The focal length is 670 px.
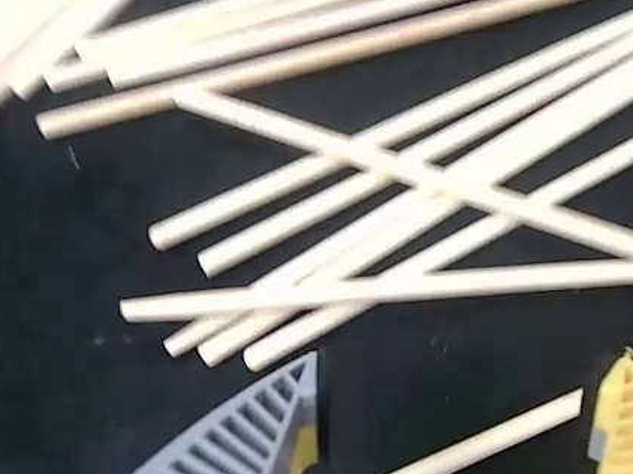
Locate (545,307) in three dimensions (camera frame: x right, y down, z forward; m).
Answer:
(0.064, 0.020, 0.184)

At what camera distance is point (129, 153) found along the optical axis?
203 mm

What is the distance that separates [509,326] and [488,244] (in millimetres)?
24

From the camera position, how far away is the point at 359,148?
0.196 m

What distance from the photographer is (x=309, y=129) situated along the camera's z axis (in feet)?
0.650

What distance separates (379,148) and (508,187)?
4.0 cm

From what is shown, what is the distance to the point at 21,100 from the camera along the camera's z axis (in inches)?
8.24

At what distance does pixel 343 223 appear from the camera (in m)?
0.195

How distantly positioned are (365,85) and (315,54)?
0.018 metres

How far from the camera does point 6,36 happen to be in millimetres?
215

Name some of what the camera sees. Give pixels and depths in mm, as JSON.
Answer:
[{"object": "chopsticks", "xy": [463, 171], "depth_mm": 197}]

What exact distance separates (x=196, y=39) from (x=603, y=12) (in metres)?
0.127

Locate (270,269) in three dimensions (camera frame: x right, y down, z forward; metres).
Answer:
(-0.013, 0.009, 0.192)

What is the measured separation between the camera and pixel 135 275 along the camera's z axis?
7.56 inches

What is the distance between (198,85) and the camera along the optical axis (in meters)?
0.207
